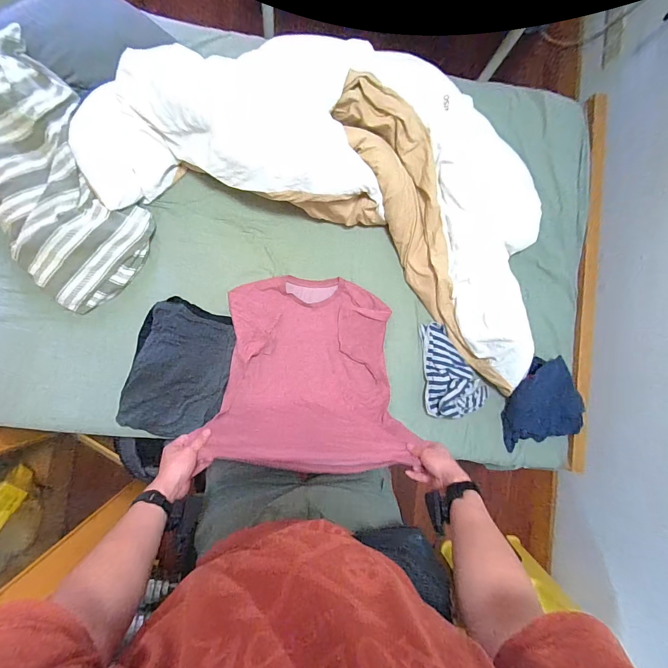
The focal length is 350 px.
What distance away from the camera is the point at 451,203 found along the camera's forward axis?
102.6cm

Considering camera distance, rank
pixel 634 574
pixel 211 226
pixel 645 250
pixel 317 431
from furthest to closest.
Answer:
pixel 645 250, pixel 634 574, pixel 211 226, pixel 317 431

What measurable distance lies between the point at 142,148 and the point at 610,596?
208.3 cm

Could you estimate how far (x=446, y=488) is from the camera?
2.130 feet

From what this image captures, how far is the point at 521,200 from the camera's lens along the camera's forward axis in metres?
1.093

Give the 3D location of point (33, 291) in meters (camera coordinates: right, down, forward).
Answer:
(-0.852, -0.121, 0.983)

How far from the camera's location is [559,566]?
150.2cm

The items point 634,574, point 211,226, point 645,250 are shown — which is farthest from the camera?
point 645,250

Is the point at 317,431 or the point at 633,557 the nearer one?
the point at 317,431

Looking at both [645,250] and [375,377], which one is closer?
[375,377]

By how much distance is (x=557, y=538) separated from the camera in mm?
1539

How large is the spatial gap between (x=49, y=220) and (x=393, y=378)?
1.050 meters

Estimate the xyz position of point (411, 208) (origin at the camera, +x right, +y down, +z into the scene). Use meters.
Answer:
(0.225, -0.367, 1.014)

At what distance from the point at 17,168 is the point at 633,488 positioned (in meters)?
2.216

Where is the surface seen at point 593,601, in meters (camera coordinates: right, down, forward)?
(0.980, 1.011, 1.313)

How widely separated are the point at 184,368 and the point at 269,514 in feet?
1.684

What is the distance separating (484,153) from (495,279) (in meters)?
0.419

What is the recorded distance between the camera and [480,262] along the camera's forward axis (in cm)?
101.9

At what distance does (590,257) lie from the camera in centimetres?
112.4

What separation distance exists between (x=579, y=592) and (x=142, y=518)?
5.653 ft

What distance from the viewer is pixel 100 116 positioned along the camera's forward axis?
88.6 cm

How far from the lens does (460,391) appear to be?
104.3 centimetres

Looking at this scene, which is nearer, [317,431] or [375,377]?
[317,431]
